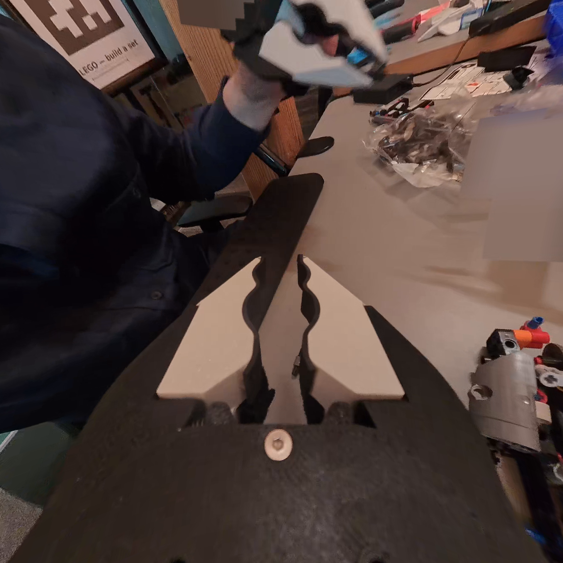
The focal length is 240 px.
3D dist the black perforated board @ (283, 210) to point (55, 260) (metres): 0.26
larger camera distance point (71, 543) or the dark blue sleeve @ (152, 146): dark blue sleeve @ (152, 146)
lens-to-black perforated board @ (283, 210) distance (metres): 0.34
range to point (55, 260) (metres): 0.22
additional distance point (444, 150) beyond point (395, 303) (metres): 0.07
farther from viewpoint point (286, 240) vs point (324, 324): point (286, 240)
point (321, 77) z distance from camera (metres): 0.19
